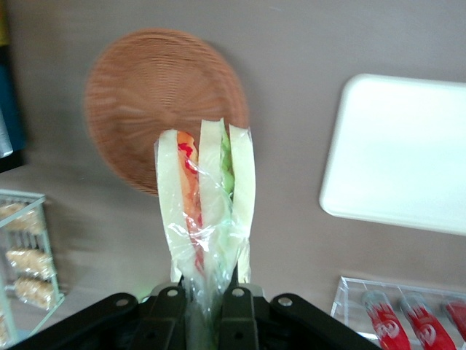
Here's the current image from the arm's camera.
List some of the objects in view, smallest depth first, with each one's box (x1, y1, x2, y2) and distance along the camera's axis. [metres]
1. white tray: [320, 74, 466, 235]; 0.516 m
2. brown wicker basket: [85, 28, 248, 195]; 0.520 m
3. red soda bottle: [400, 293, 457, 350]; 0.539 m
4. red soda bottle: [363, 291, 411, 350]; 0.546 m
5. wrapped bread: [0, 203, 44, 235]; 0.643 m
6. clear plastic bin: [331, 276, 466, 350]; 0.654 m
7. wrapped bread: [6, 248, 56, 279]; 0.667 m
8. wrapped bread: [15, 277, 56, 310]; 0.700 m

